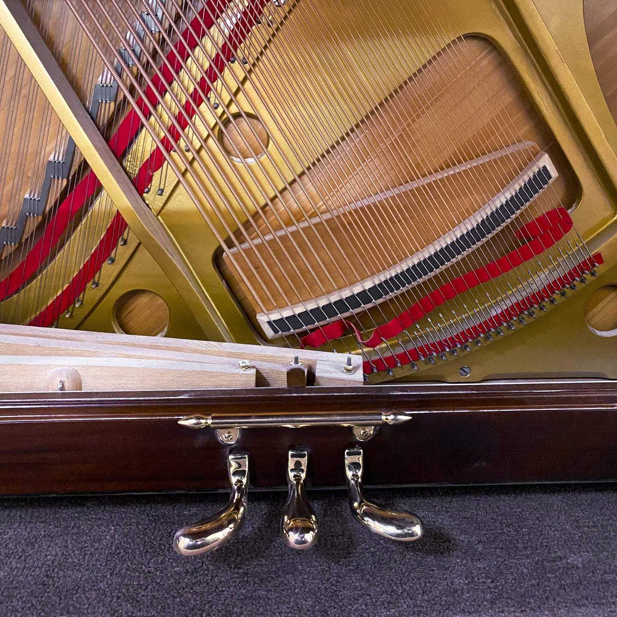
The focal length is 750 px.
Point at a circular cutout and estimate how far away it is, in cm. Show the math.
Position in the image: (141, 313)
Edges: (114, 307), (168, 320)
Apparent size = sqrt((168 - 114)^2 + (320 - 307)^2) = 56 px
Physical size: about 8.6 cm
Distance from the camera = focal length * physical size / apparent size = 750 * 8.6 / 56 = 115.2 cm
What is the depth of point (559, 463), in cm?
90.8
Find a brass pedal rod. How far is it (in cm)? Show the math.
Position in the image: (294, 420)
Edges: (179, 424), (411, 418)
Apparent size = sqrt((411 - 179)^2 + (424 - 418)^2) = 232 px
Physical size: about 26.4 cm
Distance from the camera = focal length * physical size / apparent size = 750 * 26.4 / 232 = 85.3 cm
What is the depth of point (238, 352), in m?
0.979
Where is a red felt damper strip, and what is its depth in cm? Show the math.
Position in the image: (457, 285)
Edges: (302, 346), (570, 223)
Apparent size = sqrt((570 - 302)^2 + (346 - 223)^2) = 295 px
Physical size: about 45.0 cm
Distance from the camera = focal length * physical size / apparent size = 750 * 45.0 / 295 = 114.4 cm
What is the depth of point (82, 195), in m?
1.114
